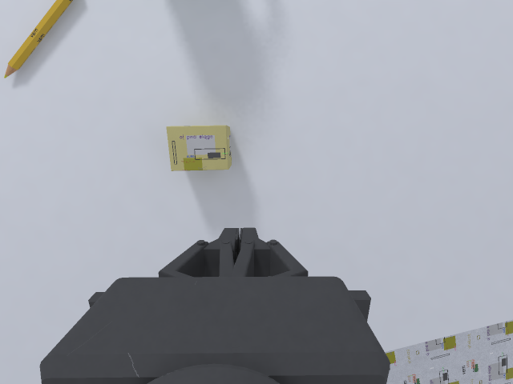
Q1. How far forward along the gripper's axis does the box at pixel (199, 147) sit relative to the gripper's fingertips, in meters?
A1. 0.105 m.

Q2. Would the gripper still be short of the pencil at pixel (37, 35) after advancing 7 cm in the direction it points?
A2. Yes.

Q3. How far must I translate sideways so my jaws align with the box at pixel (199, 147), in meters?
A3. Left 0.050 m.

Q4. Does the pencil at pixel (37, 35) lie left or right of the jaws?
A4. Left.

